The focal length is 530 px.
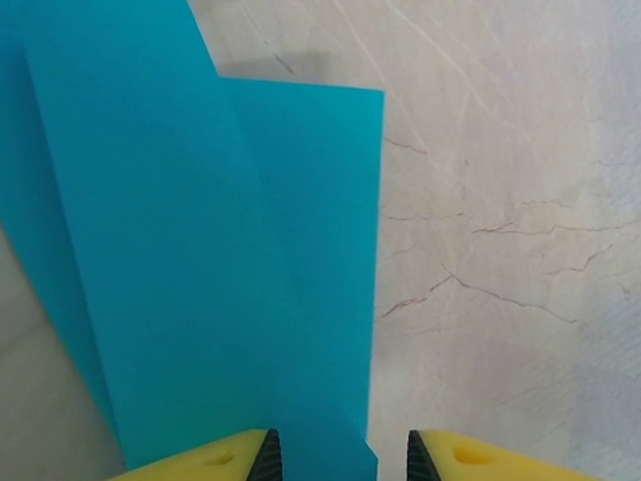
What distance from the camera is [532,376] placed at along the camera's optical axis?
0.617 feet

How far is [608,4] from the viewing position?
7.79 inches

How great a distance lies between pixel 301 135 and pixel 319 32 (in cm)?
2.5

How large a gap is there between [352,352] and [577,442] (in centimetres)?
16.1

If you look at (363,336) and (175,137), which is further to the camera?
(363,336)

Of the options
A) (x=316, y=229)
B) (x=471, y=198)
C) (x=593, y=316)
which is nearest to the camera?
(x=316, y=229)

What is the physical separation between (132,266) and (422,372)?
89 mm

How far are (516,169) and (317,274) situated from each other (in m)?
0.091

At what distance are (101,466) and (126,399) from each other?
0.044ft

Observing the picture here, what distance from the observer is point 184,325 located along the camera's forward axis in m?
0.089

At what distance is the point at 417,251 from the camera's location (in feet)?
0.452

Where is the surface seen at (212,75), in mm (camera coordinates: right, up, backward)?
(-18, 27, -88)

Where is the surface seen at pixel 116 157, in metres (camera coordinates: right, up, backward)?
(-0.031, 0.012, -0.081)

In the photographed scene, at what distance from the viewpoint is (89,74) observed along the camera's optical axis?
0.078 meters

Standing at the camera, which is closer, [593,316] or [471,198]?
[471,198]

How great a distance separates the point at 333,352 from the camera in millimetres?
112

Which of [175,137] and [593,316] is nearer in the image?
[175,137]

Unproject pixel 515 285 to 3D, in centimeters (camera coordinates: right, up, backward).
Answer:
(6.5, -1.5, -17.2)

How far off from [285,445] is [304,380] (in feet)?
0.043

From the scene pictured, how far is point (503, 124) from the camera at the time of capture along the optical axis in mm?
159

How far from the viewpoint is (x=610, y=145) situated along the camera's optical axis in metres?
0.212

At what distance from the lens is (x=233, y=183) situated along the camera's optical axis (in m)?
0.091

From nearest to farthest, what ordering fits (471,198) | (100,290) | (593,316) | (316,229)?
(100,290) < (316,229) < (471,198) < (593,316)
